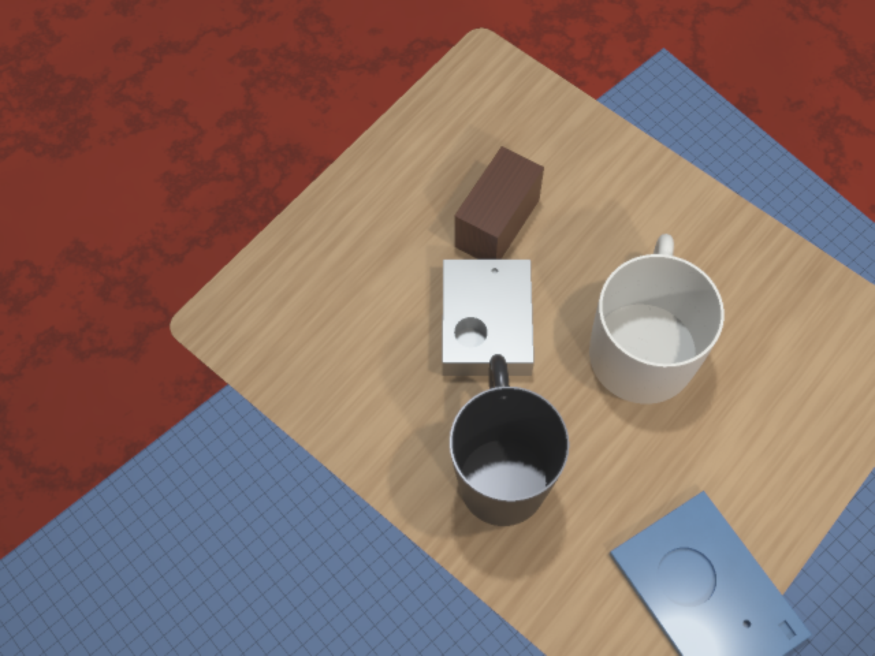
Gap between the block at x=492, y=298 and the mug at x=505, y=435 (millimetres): 15 millimeters
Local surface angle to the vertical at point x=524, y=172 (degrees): 90°
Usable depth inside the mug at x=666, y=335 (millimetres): 69 millimeters
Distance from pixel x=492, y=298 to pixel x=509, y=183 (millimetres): 84 millimeters
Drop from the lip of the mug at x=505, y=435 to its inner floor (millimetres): 84 millimeters
